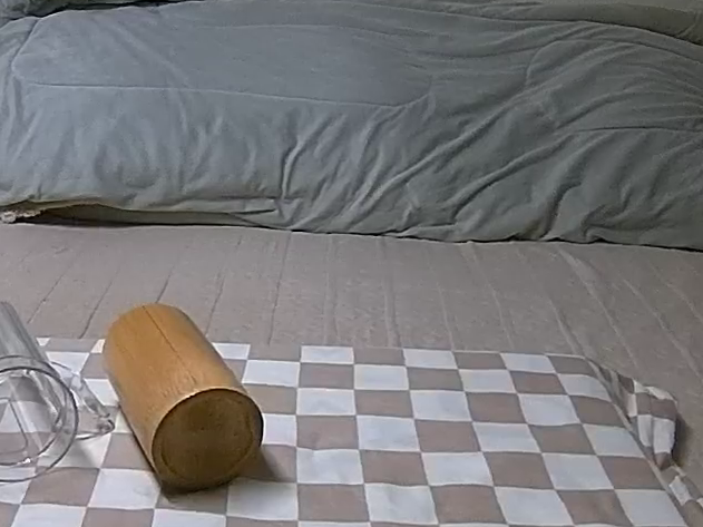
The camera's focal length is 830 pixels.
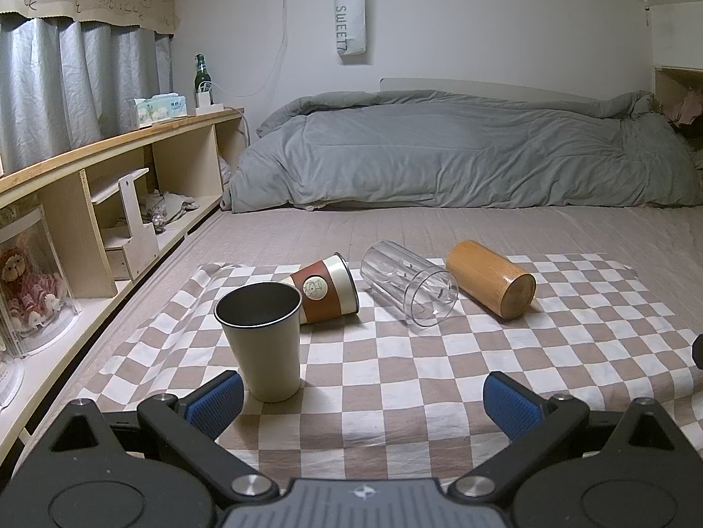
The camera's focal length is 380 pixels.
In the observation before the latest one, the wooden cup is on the left.
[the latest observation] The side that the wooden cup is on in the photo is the right.
